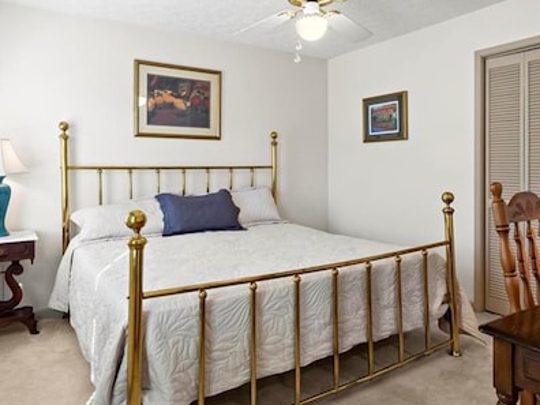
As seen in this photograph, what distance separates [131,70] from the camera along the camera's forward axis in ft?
12.6

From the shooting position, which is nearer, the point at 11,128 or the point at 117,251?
the point at 117,251

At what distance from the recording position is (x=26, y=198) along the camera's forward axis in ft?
11.5

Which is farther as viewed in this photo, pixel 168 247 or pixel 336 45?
pixel 336 45

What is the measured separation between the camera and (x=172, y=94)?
4.02 metres

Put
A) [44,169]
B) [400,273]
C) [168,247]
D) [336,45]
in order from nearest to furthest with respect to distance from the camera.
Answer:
[400,273] → [168,247] → [44,169] → [336,45]

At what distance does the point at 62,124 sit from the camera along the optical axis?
137 inches

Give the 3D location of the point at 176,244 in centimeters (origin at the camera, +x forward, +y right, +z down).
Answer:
(306, -64, 29)

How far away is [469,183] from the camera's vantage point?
3508 mm

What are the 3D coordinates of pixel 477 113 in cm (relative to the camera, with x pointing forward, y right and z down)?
(341, 169, -72)

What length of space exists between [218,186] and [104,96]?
4.29ft

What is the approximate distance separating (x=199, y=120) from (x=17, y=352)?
2345mm

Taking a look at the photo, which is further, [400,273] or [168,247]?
[168,247]

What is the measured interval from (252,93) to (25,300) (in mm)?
2721

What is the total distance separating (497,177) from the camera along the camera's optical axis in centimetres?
338

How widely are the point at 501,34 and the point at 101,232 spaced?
3.37 metres

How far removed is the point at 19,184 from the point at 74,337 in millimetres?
1247

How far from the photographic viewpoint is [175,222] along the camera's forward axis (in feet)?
11.5

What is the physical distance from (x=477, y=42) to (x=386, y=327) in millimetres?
2429

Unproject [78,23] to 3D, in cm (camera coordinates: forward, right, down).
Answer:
(359, -157, -147)

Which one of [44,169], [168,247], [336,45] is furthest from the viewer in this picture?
[336,45]

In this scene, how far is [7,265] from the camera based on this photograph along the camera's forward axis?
3434 mm

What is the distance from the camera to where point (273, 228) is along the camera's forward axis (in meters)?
3.80
